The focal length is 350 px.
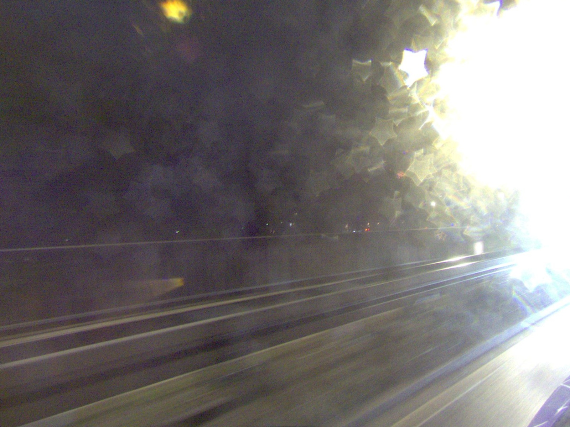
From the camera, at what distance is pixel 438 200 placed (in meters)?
13.0

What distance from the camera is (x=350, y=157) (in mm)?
14729

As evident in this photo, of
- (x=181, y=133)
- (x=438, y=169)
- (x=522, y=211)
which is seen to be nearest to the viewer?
(x=438, y=169)

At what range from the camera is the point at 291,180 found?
14.5m

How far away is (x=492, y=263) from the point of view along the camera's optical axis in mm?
5097

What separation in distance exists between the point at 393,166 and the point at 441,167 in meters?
1.51

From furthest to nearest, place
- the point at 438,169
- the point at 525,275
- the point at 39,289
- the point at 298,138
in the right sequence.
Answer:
the point at 39,289, the point at 298,138, the point at 438,169, the point at 525,275

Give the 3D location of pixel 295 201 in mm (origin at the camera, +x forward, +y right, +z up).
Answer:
(16405, 496, 521)

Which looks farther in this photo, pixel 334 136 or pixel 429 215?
pixel 334 136

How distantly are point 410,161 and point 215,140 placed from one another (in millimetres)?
69483

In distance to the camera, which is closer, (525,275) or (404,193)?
(525,275)

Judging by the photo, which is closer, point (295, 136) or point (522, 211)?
point (295, 136)

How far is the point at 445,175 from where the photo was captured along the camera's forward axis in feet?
35.1

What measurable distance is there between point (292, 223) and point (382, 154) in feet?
21.0

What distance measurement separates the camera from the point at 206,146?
3002 inches

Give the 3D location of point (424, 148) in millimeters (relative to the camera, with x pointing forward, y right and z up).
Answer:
(10686, 4248, 1896)

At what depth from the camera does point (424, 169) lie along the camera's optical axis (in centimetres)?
1033

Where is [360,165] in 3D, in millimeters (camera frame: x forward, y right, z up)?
(14738, 3167, 1917)

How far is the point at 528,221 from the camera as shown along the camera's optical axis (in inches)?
1697

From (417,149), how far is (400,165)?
2.65 ft

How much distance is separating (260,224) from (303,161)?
4.06m

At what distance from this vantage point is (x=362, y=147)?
14977 mm

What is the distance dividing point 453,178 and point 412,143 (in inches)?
108
